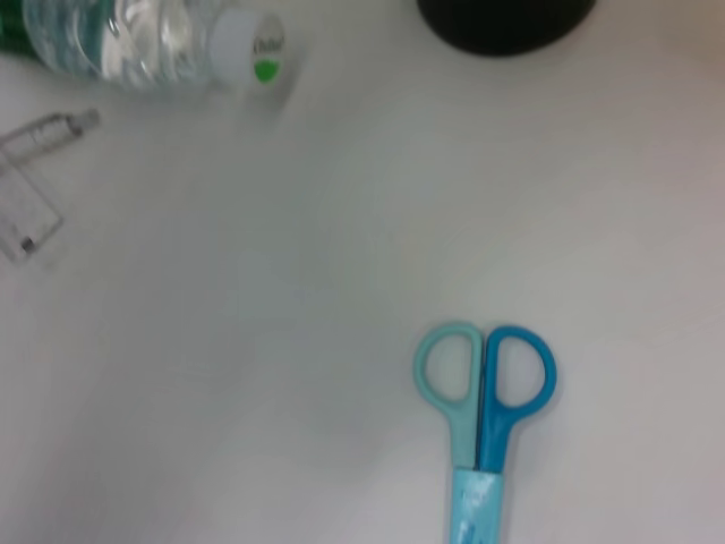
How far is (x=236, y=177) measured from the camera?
30.1cm

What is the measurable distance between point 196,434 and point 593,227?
6.96 inches

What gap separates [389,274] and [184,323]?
0.090m

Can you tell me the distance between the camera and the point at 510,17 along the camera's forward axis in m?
0.260

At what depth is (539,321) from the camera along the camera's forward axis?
0.852ft

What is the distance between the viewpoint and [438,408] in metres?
0.259

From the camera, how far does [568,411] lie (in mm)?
251

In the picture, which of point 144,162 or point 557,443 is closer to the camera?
point 557,443

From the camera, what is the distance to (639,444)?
0.244 m

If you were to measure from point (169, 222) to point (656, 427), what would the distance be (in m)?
0.212

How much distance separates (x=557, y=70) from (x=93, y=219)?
0.211 metres

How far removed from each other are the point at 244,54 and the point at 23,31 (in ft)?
0.327

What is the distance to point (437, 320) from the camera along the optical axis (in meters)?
0.268

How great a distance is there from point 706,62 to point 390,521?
212mm

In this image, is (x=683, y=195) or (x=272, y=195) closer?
(x=683, y=195)

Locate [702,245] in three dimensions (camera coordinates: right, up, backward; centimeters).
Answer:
(12.1, 1.0, -25.2)

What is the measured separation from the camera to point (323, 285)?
0.281 metres

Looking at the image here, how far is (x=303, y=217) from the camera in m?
0.290

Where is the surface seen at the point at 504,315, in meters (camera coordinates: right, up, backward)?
(0.052, -0.016, -0.263)

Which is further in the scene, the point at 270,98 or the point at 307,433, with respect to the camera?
the point at 270,98

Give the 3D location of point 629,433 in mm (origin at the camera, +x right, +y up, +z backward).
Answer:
(92, -57, -245)
